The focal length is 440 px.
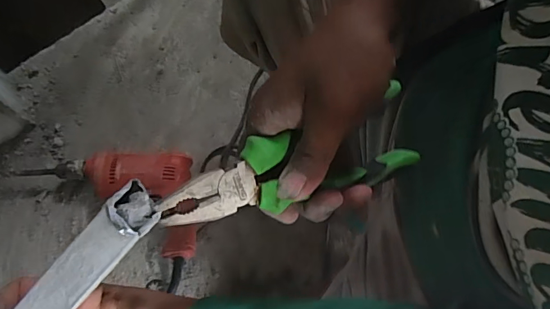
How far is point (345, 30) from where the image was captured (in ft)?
0.874

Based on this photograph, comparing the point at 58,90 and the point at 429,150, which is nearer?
the point at 429,150

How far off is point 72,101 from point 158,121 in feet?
0.536

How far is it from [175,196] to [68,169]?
522 mm

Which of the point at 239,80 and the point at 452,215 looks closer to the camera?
the point at 452,215

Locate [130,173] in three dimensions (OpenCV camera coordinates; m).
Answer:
(-0.225, 0.030, 0.685)

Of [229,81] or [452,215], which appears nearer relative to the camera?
[452,215]

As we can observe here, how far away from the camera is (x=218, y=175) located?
10.44 inches

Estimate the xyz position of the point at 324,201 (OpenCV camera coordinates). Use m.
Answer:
(0.032, 0.030, 0.280)

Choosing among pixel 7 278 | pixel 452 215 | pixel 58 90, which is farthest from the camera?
pixel 58 90

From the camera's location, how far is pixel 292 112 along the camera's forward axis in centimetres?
26.3

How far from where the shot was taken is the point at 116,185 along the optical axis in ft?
2.224

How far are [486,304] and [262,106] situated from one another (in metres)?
0.185

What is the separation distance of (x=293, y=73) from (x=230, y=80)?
0.551 metres

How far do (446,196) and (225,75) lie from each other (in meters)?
0.559

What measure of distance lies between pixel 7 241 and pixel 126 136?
0.828ft

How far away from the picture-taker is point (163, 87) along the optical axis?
2.588 ft

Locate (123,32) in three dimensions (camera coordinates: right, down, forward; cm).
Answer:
(-28.7, -23.0, 83.2)

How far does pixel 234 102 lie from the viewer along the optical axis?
78.3cm

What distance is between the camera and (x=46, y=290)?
239 millimetres

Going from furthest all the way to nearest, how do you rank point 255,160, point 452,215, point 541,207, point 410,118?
point 410,118
point 452,215
point 255,160
point 541,207

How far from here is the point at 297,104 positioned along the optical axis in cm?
26.1

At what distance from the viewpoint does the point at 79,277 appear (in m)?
0.238
